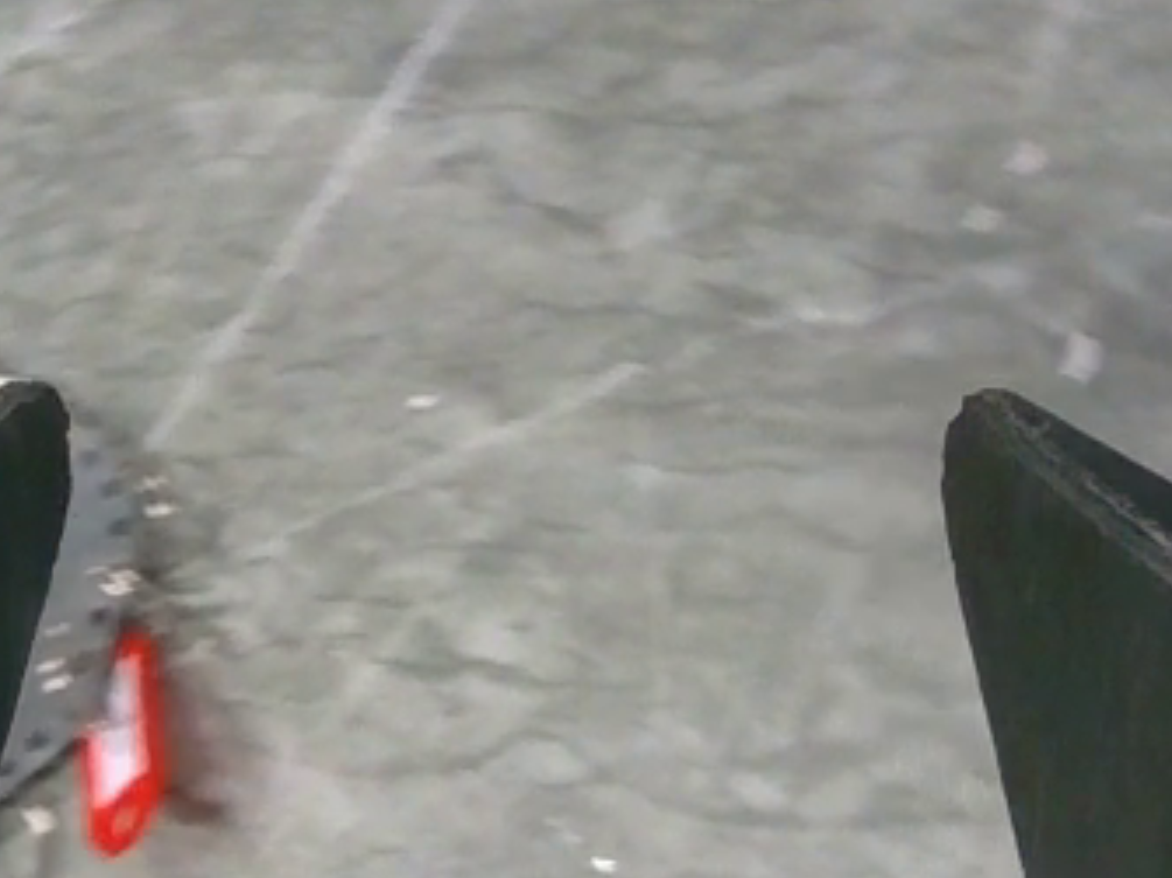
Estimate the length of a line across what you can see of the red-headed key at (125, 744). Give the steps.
True size ≈ 4.5 cm
Edge pixels: (125, 631), (125, 851)
Size in pixels = 851 - 631 = 220 px
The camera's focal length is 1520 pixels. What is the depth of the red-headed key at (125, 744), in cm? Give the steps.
Depth = focal length · true size / size in pixels = 1520 · 4.5 / 220 = 31.1 cm
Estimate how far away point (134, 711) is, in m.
0.303
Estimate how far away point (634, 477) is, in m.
0.293
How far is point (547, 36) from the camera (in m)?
0.330
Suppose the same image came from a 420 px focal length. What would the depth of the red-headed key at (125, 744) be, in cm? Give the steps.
Depth = focal length · true size / size in pixels = 420 · 4.5 / 220 = 8.6 cm
